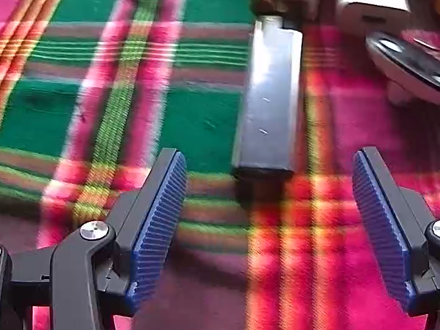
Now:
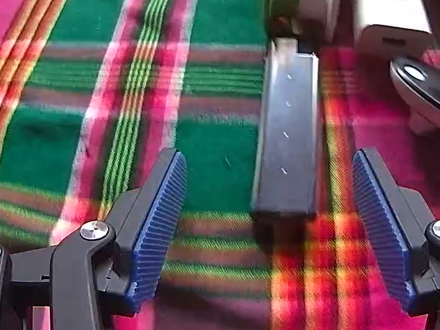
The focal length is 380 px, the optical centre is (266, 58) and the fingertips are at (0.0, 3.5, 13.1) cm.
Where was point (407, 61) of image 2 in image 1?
[384, 36]
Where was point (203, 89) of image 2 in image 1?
[193, 61]
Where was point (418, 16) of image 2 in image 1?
out of view
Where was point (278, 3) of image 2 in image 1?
out of view
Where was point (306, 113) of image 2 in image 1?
[287, 82]
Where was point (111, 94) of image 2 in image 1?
[107, 66]
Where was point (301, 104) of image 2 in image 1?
[283, 74]
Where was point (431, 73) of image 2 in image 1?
[409, 49]
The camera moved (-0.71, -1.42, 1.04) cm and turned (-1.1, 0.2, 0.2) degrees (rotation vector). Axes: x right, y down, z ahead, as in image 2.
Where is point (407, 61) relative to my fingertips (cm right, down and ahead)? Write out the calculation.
Same point in image 1: (384, 36)
Lens distortion: small
Corrected for the turn = (384, 36) rotated by (1.1, -0.2, -0.2) degrees = (383, 28)
Shift in y = 28 - 61 = -33 px
Pixels from centre = 28 - 58 = -30 px
Depth = (focal length × move down - pixels from centre × move ahead) / shift = (380 × (-1.42) - (-30) × 1.04) / (-33) = (-539.6 - (-31.2)) / (-33) = -508.4 / (-33) = 15.4 cm
Right of the camera ≈ 6.0 cm
Down from the camera ≈ 0.2 cm
From the fingertips = (right, down, depth) - fingertips = (6.0, 0.2, 15.4) - (0.0, 3.5, 13.1) = (6.0, -3.3, 2.3) cm
Between the fingers? no
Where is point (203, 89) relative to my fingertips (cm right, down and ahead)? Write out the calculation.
Same point in image 1: (193, 61)
Lens distortion: small
Corrected for the turn = (193, 61) rotated by (1.1, -0.2, -0.2) degrees = (192, 54)
Shift in y = 54 - 89 = -35 px
Pixels from centre = 54 - 58 = -4 px
Depth = (focal length × move down - pixels from centre × move ahead) / shift = (380 × (-1.42) - (-4) × 1.04) / (-35) = (-539.6 - (-4.16)) / (-35) = -535.44 / (-35) = 15.3 cm
Right of the camera = (x - centre x) × depth / focal length = (203 - 266) × 15.3 / 380 = -2.5 cm
Down from the camera = (y - centre y) × depth / focal length = (89 - 58) × 15.3 / 380 = 1.2 cm
From the fingertips = (right, down, depth) - fingertips = (-2.5, 1.2, 15.3) - (0.0, 3.5, 13.1) = (-2.5, -2.3, 2.2) cm
Between the fingers? no
